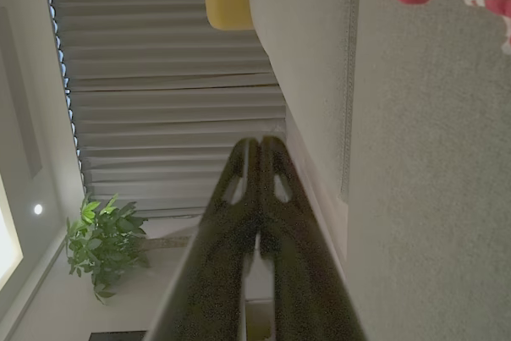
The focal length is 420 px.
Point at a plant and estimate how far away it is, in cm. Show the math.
Location: (106, 234)
Edge pixels: (67, 253), (141, 246)
Size in pixels = √((141 − 67)² + (253 − 246)²) = 74 px
Actual size ≈ 58.2 cm
Distance = focal length × actual size ÷ size in pixels = 420 × 58.2 ÷ 74 = 330.3 cm
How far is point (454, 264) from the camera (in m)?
0.210
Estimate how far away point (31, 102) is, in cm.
361.7
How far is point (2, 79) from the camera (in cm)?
321.4
